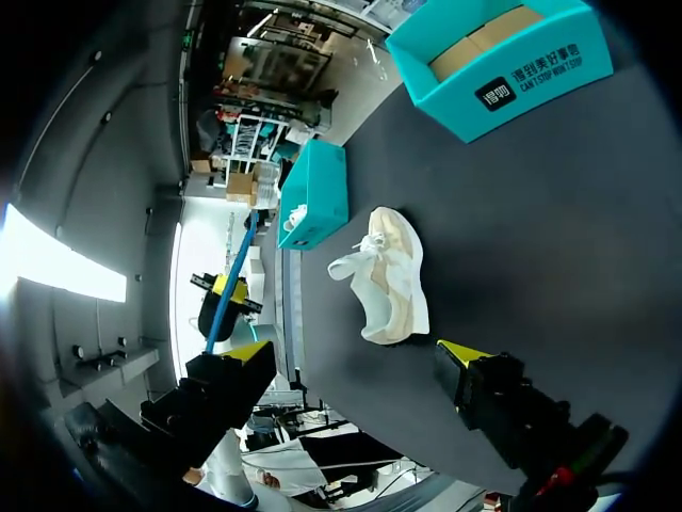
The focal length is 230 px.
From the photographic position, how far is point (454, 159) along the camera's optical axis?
0.361 meters

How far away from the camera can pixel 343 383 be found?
66.4 cm

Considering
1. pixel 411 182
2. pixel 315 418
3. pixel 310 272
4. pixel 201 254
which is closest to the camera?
pixel 411 182

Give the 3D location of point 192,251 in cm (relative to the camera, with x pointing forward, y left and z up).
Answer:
(390.5, 354.0, 25.1)

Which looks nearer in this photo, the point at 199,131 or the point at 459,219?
the point at 459,219

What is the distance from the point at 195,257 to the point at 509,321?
17.002 ft

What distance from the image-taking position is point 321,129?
295.4cm

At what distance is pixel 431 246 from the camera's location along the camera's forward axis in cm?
41.0

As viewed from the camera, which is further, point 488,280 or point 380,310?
point 380,310

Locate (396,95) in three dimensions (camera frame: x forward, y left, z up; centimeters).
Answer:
(50.2, -11.7, 47.8)

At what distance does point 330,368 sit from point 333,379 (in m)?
0.041

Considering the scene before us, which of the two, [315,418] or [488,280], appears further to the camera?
[315,418]

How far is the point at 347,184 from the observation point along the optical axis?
2.309 ft

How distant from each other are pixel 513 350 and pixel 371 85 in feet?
9.330

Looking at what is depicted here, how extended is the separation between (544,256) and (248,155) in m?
4.409

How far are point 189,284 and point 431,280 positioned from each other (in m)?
4.995

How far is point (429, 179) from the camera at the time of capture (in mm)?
416

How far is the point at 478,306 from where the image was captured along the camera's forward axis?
31.5cm

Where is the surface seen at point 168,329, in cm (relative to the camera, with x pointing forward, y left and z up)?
(331.2, 391.2, -138.6)

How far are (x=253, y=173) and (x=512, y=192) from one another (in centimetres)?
317.1

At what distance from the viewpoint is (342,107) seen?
263.2 cm

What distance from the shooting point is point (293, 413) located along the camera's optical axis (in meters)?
2.055

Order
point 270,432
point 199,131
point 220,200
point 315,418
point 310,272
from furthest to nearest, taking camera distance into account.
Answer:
1. point 220,200
2. point 270,432
3. point 199,131
4. point 315,418
5. point 310,272
